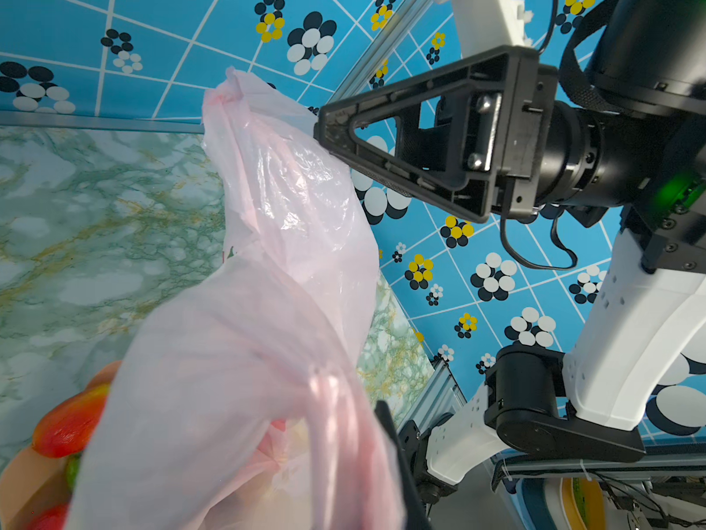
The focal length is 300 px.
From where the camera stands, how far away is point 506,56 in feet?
0.378

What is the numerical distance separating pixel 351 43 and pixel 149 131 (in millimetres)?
452

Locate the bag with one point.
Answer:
(249, 343)

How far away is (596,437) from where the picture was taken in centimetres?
27.8

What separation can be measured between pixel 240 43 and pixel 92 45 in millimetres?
213

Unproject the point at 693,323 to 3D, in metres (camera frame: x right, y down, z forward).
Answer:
(0.244, 0.040, 0.201)

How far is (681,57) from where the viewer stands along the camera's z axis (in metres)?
0.126

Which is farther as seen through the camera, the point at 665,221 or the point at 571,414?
the point at 571,414

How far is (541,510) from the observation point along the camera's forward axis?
78.9 cm

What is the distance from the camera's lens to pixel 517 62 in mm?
114

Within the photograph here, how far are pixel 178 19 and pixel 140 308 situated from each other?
405 millimetres

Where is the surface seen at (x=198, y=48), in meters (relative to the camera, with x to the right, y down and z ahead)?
(-0.261, -0.345, 0.500)

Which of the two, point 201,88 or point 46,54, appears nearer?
point 46,54

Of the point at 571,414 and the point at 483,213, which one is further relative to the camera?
the point at 571,414

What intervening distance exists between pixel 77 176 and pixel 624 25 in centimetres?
62.3

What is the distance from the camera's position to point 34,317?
37.3 cm

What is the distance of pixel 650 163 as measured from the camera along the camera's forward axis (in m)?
0.162

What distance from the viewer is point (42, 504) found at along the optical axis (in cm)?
30.9
